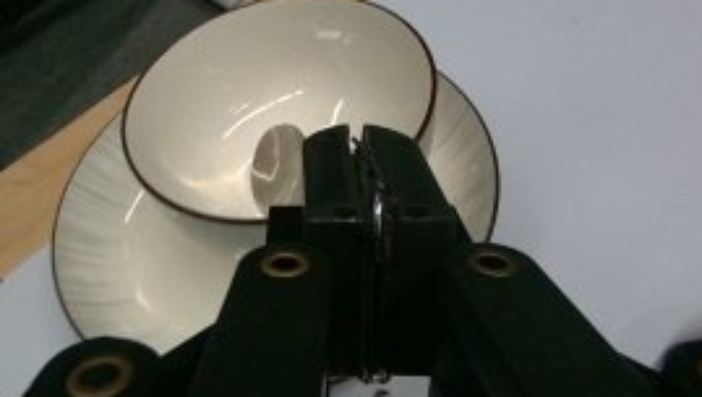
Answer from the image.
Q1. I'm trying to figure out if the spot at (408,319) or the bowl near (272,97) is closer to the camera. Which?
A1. The spot at (408,319) is closest.

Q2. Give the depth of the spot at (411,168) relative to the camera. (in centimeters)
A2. That's 9.7 cm.

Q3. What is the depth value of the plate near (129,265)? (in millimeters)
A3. Approximately 230 mm.

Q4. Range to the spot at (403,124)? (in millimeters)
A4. The spot at (403,124) sits about 206 mm away.

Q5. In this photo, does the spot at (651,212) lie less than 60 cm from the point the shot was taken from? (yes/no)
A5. Yes.

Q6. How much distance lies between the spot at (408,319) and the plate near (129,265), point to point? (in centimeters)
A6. Close to 17.6 cm.

